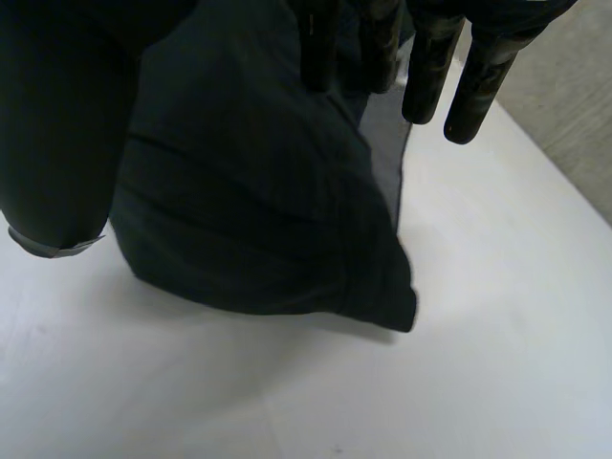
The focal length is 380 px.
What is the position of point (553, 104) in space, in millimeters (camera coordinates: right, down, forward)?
(360, -175, 536)

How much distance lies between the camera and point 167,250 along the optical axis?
16.0cm

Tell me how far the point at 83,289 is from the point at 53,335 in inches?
0.73

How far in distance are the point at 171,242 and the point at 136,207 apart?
0.02 meters

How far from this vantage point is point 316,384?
0.16 metres

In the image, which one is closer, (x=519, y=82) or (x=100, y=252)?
(x=100, y=252)

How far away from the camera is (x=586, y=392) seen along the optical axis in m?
0.24

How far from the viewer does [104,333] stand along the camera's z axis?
0.13 m

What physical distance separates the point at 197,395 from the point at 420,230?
181 millimetres

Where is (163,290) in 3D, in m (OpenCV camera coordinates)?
(-0.055, 0.025, 0.150)

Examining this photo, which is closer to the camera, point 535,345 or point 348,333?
point 348,333

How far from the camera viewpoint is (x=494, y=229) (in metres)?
0.31

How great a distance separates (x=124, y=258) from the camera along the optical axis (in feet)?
0.49

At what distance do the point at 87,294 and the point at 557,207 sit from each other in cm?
47.1

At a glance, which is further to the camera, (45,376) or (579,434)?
(579,434)

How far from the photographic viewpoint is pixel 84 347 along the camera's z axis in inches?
4.89

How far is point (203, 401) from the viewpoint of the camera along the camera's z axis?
0.13 m

